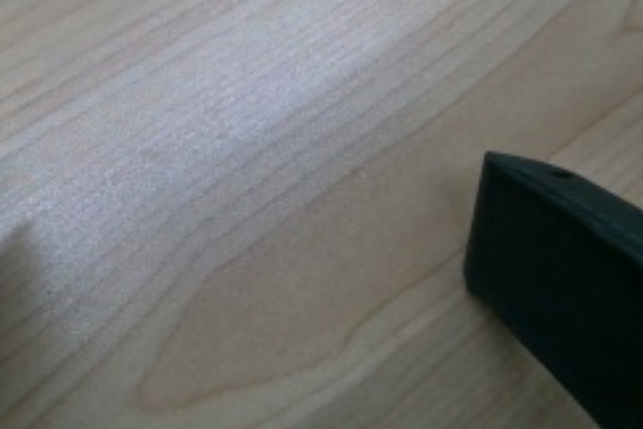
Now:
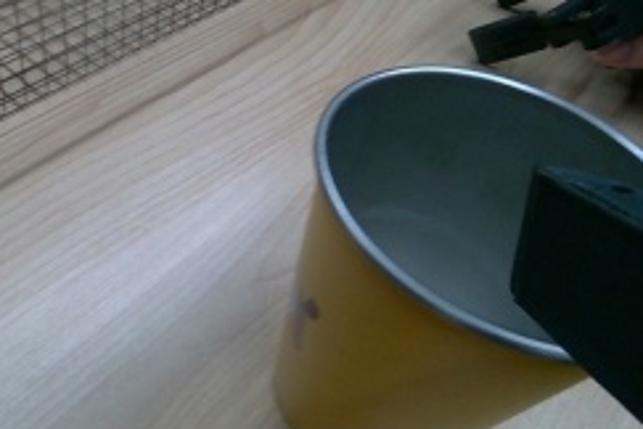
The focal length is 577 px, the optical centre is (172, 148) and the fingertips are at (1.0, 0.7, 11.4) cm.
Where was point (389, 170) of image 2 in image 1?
out of view
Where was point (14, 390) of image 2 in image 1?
[187, 174]
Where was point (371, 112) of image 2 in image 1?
out of view
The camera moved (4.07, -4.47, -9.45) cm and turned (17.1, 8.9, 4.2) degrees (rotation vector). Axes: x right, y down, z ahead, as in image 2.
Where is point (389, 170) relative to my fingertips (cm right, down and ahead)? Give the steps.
In image 1: out of view, so can't triangulate
Depth by eye: about 17.8 cm
Right of the camera = (x - centre x) * depth / focal length = (389 - 172) * 17.8 / 577 = 6.7 cm
Down from the camera = (y - centre y) * depth / focal length = (170 - 148) * 17.8 / 577 = 0.7 cm
Offset = (right, down, depth) - fingertips = (6.7, 0.7, 17.8) - (1.0, 0.7, 11.4) = (5.7, 0.0, 6.4) cm
Between the fingers? no
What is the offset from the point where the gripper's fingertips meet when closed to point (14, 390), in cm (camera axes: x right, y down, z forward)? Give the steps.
In image 1: (187, 174)
Lens distortion: small
Corrected for the turn = (187, 174) rotated by (-17.1, -8.9, -4.2) degrees = (103, 358)
Parallax in x = 103 - 14 = 89 px
Pixels from centre = 103 - 172 = -69 px
Depth = (focal length * move right - pixels from centre * move ahead) / parallax = (577 * 4.07 - (-69) * (-9.45)) / 89 = (2348.39 - 652.05) / 89 = 1696.34 / 89 = 19.1 cm
Right of the camera = (x - centre x) * depth / focal length = (14 - 172) * 19.1 / 577 = -5.2 cm
Down from the camera = (y - centre y) * depth / focal length = (390 - 148) * 19.1 / 577 = 8.0 cm
Offset = (right, down, depth) - fingertips = (-5.2, 8.0, 19.1) - (1.0, 0.7, 11.4) = (-6.2, 7.3, 7.7) cm
Between the fingers? no
